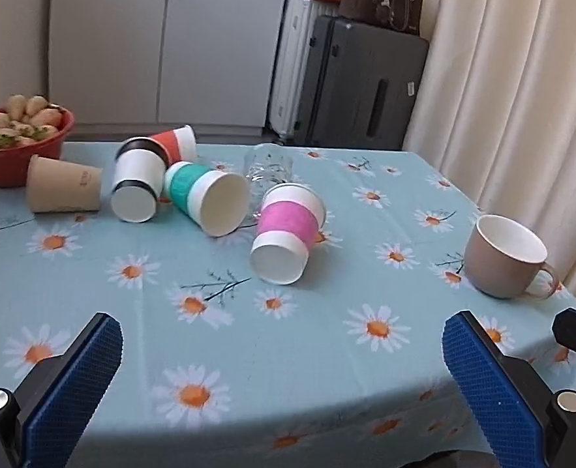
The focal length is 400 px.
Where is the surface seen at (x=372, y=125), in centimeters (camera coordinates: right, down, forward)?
(31.3, -39.7, 142.4)

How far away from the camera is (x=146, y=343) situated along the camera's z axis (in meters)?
0.311

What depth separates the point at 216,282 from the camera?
391 millimetres

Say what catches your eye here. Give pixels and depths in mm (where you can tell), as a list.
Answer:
- clear glass (267, 162)
- pale blue daisy-print tablecloth (166, 291): 366 mm

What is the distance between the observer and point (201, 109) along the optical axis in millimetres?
1721

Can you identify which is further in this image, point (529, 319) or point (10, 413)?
point (529, 319)

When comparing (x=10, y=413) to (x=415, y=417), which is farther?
(x=415, y=417)

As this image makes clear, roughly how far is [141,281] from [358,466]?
0.315 meters

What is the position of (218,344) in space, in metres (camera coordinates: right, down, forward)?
(-0.058, 0.093, 0.327)

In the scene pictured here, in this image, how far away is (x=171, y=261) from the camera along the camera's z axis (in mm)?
404

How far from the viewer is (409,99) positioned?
4.594 feet

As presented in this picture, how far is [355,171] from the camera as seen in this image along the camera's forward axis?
2.212 feet

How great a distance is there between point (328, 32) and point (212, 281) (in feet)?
3.973

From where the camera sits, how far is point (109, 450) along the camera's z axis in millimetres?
243

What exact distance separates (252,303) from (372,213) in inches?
10.17

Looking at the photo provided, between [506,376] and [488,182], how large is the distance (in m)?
1.223

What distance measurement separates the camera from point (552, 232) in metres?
0.900

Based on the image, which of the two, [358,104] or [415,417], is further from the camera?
[358,104]
